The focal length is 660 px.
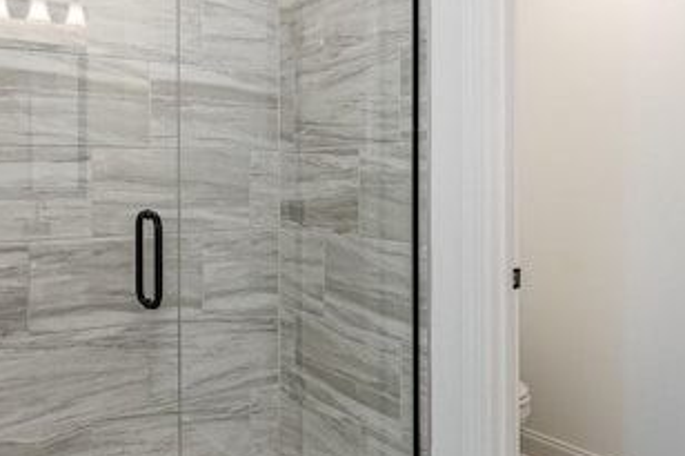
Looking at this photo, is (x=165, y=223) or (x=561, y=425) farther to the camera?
(x=561, y=425)

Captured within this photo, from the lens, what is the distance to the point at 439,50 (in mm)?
1981

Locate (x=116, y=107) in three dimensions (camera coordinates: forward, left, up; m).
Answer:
(2.02, 0.72, 0.38)

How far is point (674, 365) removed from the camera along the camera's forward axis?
2535mm

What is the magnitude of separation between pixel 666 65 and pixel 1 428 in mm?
2603

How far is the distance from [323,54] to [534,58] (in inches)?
46.3

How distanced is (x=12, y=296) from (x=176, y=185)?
607 millimetres

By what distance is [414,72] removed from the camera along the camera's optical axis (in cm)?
207

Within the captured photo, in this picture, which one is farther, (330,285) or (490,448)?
(330,285)

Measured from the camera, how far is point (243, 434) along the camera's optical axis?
2.39m

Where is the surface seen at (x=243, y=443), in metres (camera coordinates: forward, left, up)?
(2.39, 0.36, -0.76)

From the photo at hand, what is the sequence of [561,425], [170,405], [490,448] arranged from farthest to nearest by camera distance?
[561,425]
[170,405]
[490,448]

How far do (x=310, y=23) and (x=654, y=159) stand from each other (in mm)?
1393

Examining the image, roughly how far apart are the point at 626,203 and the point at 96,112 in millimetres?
2000

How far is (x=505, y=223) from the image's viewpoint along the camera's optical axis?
6.15ft

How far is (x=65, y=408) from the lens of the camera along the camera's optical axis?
2140 millimetres

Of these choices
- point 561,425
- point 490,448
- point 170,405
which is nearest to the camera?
point 490,448

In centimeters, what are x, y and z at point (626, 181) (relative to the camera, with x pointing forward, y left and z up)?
(265, -110, 19)

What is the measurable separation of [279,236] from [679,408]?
158 centimetres

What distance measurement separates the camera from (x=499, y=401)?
1.91 meters

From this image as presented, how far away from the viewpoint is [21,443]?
2.08 m

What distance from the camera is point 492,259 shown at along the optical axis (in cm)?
187
